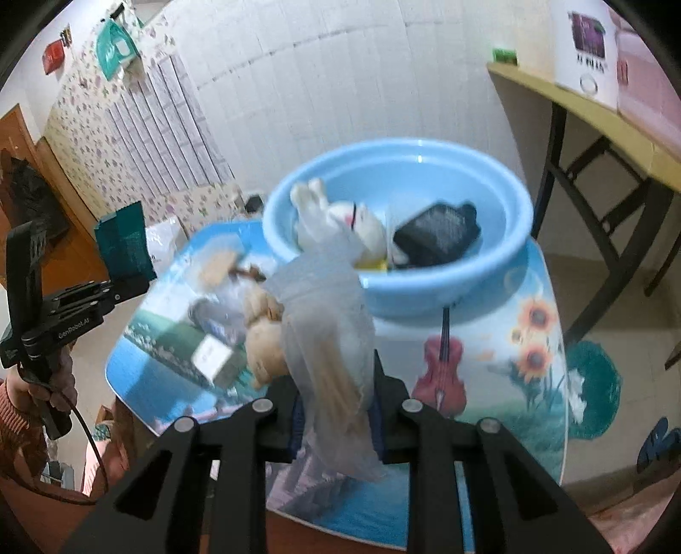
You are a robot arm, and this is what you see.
1. Compute the depth of the tan plush seen at <264, 336> in camera coordinates. (in cm)
Its depth is about 20.5 cm.
2. Compute the depth of pixel <355, 99> in camera coordinates. (in cm)
Its depth is about 58.7 cm.
3. Compute the depth of the white charger seen at <213, 356> in camera coordinates. (in cm)
Its depth is about 22.8 cm.
4. Compute the depth of the white plush seen at <340, 221> in camera coordinates. (in cm)
Its depth is about 25.4 cm.
5. Compute the depth of pixel <520, 169> in camera coordinates. (in cm)
Its depth is about 59.4 cm.
